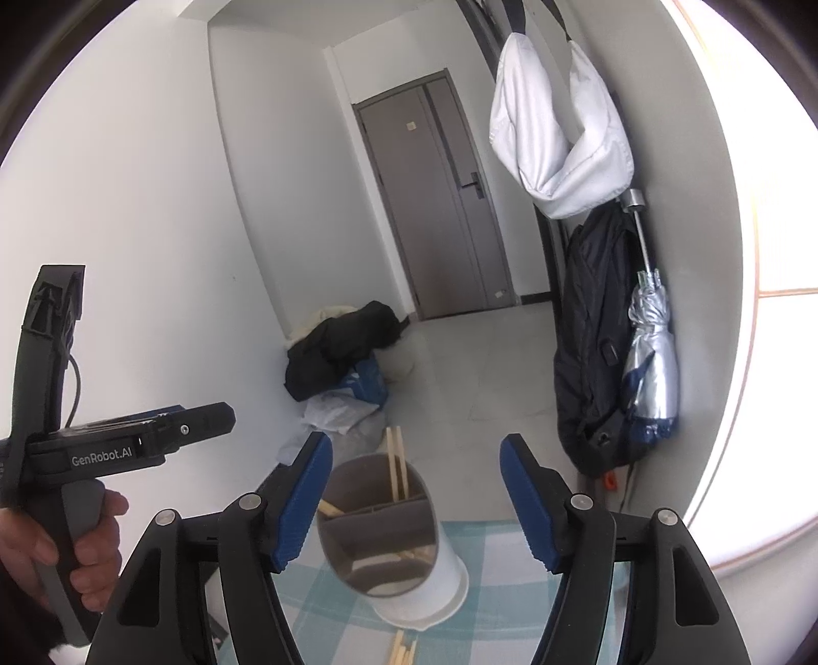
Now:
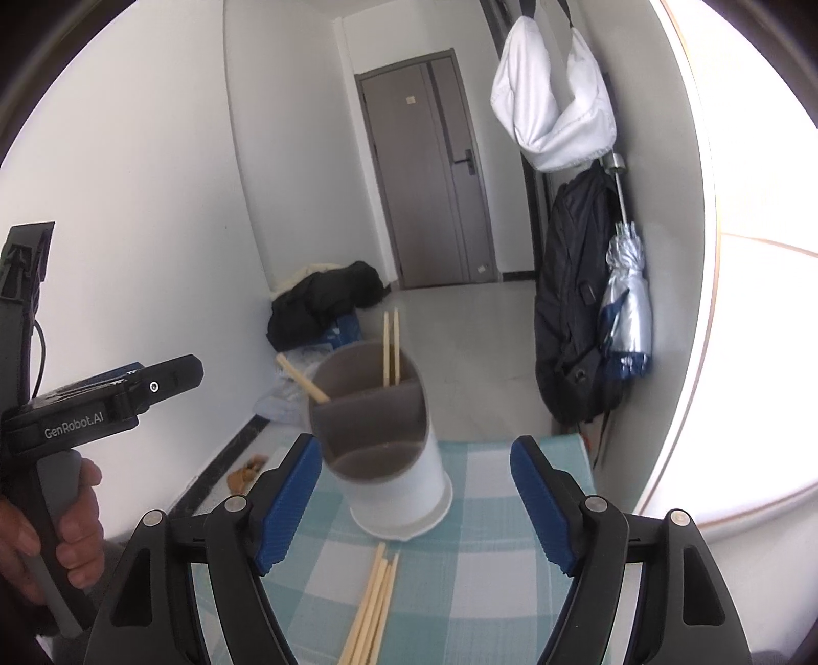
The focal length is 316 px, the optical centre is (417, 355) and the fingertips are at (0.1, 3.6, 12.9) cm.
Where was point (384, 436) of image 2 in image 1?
[396, 546]
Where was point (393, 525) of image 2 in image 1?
[410, 618]
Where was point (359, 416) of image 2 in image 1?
[370, 528]
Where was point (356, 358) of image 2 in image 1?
[363, 470]
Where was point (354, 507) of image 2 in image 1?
[371, 601]
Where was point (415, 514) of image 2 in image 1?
[431, 609]
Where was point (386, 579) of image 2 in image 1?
[404, 663]
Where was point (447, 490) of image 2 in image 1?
[463, 580]
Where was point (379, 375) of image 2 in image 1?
[387, 488]
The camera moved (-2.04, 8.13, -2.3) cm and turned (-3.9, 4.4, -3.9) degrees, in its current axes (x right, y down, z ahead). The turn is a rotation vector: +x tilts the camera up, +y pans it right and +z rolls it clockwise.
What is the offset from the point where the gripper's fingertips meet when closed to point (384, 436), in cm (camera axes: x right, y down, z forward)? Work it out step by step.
In image 1: (396, 546)
Lens distortion: too large to triangulate
Depth: about 29.9 cm
Right of the camera: about -3.2 cm
Down from the camera: about 7.8 cm
Offset = (right, down, depth) - fingertips = (-3.2, 7.8, 29.9) - (0.1, 3.6, 12.9) = (-3.3, 4.2, 17.0) cm
If I closed now, would that point be between the fingertips? no
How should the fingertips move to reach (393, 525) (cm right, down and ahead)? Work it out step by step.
In image 1: (410, 618)
Lens distortion: too large to triangulate
Depth: about 27.2 cm
Right of the camera: about -2.2 cm
Down from the camera: about 16.2 cm
Offset = (right, down, depth) - fingertips = (-2.2, 16.2, 27.2) - (0.1, 3.6, 12.9) = (-2.3, 12.6, 14.3) cm
If I closed now, would that point be between the fingertips? no
